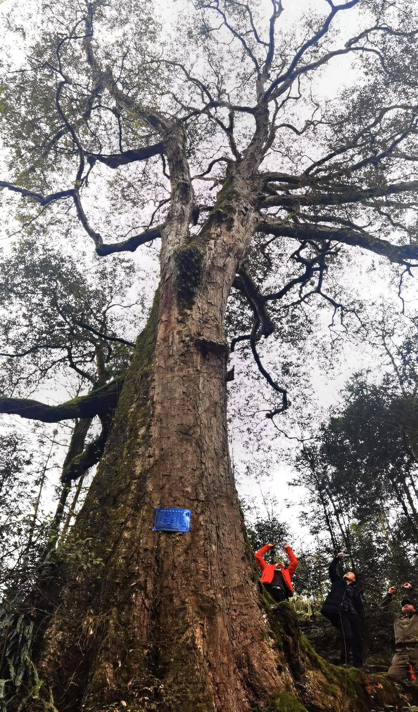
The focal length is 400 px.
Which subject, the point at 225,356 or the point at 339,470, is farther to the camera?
the point at 339,470

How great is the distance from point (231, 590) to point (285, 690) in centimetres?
66

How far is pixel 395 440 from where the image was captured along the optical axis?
9.64m

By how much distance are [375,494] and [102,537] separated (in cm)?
874

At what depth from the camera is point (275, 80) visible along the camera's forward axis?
10.3 metres

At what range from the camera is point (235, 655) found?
8.56ft

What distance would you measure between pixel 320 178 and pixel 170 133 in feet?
10.8

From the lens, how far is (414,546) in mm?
8734

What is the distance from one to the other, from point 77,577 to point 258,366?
7.03 meters

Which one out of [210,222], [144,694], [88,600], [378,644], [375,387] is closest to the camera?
[144,694]

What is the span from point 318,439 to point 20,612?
386 inches

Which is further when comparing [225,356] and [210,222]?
[210,222]

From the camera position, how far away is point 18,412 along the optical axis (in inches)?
278

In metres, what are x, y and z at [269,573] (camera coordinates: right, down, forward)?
(0.83, 2.97, 5.41)

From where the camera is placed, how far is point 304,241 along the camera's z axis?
360 inches

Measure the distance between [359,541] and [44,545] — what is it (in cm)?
902

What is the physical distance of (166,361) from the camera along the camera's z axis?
4.39 metres

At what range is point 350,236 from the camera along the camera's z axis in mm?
8369

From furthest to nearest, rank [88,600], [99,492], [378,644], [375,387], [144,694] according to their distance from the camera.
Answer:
1. [375,387]
2. [378,644]
3. [99,492]
4. [88,600]
5. [144,694]

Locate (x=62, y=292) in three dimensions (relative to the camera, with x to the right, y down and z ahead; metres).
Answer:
(-3.58, -1.54, 9.74)

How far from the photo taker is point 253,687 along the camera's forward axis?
8.21ft

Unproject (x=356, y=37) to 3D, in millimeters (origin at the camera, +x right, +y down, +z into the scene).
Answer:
(3747, -8084, 10318)

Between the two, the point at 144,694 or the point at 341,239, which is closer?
the point at 144,694
